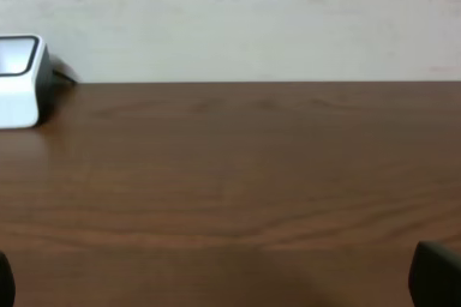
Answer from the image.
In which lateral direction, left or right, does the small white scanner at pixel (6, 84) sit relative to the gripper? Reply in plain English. The side of the gripper that the small white scanner at pixel (6, 84) is on is the left.
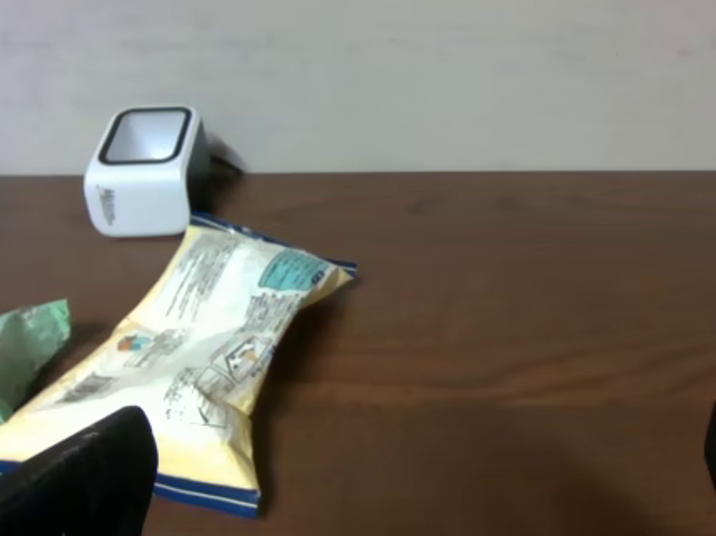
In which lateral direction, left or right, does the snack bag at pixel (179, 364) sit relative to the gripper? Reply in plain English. The side of the gripper that the snack bag at pixel (179, 364) is on is the left.
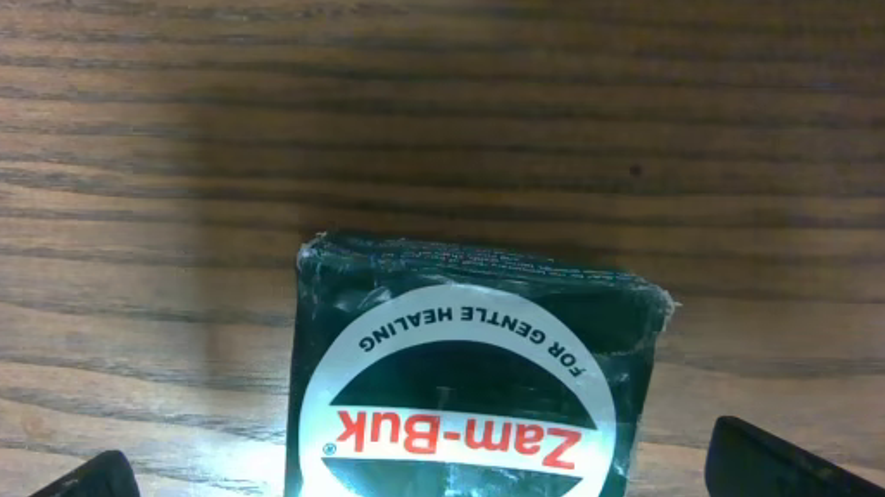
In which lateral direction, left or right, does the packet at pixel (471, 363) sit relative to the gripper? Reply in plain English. The side of the gripper that the packet at pixel (471, 363) is on is the right.
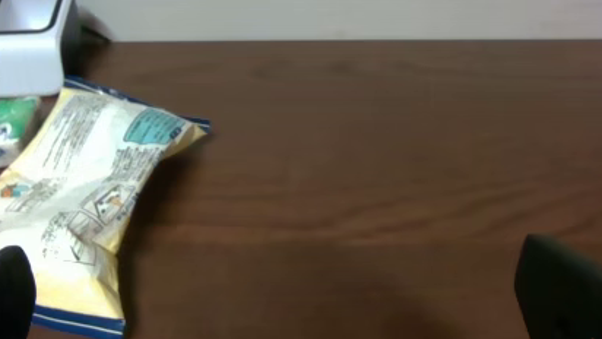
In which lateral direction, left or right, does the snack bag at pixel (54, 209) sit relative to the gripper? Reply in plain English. The side of the gripper that the snack bag at pixel (54, 209) is on is the left.
